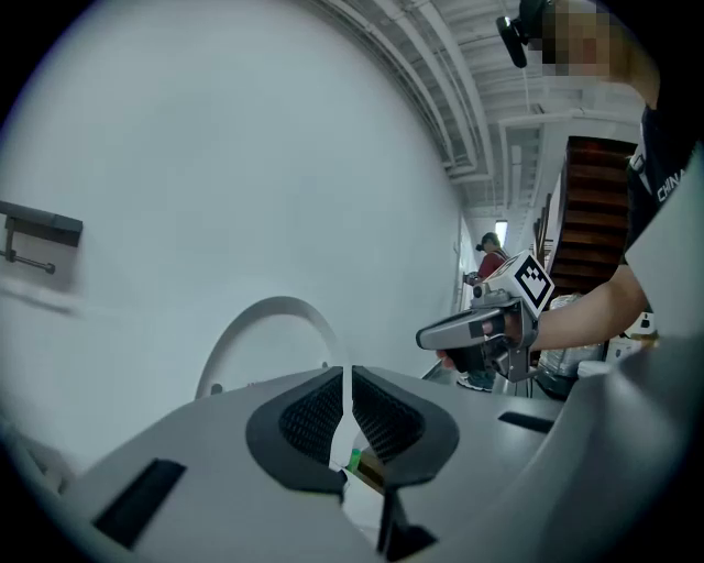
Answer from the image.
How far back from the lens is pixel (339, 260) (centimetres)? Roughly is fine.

Roughly 56 centimetres.

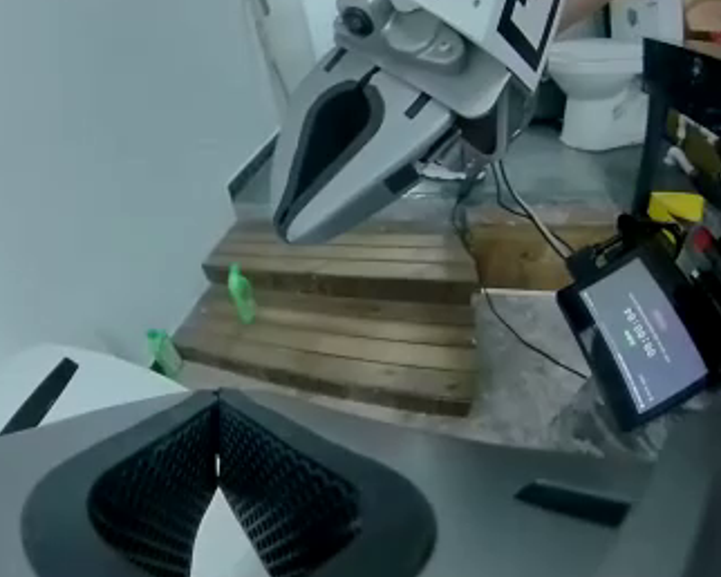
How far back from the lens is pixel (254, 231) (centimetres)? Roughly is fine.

Roughly 148 centimetres.

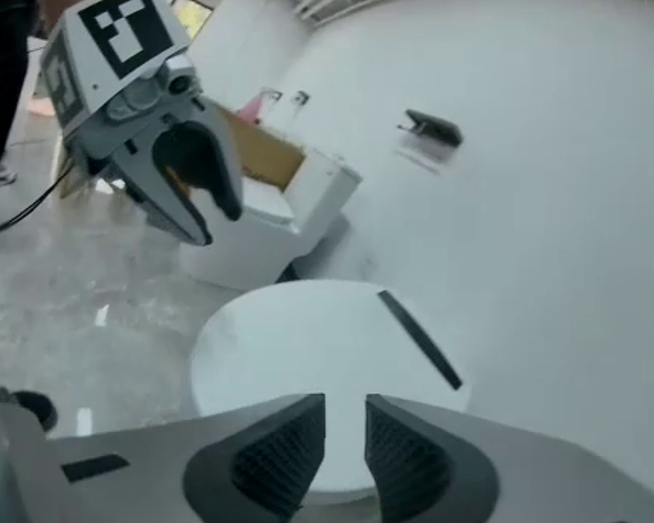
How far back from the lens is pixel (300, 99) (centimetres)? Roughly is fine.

Roughly 222 centimetres.

